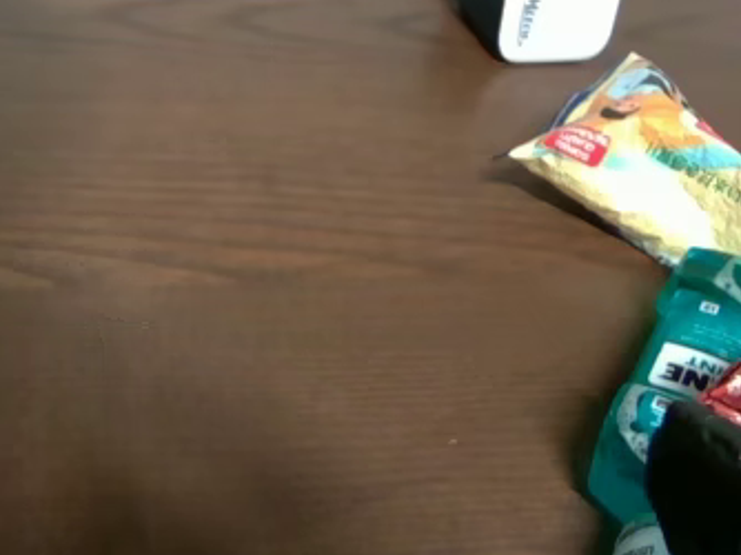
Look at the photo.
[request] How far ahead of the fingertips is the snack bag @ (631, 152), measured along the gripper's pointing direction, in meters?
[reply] Roughly 0.241 m.
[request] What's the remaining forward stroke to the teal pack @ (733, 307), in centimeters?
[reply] Roughly 15.8 cm.
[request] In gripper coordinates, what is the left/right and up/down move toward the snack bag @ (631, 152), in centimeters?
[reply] Right 15.6 cm, down 6.3 cm.
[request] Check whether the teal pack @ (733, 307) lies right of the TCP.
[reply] Yes.
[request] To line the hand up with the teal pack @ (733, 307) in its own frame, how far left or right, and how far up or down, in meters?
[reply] Right 0.168 m, down 0.092 m.
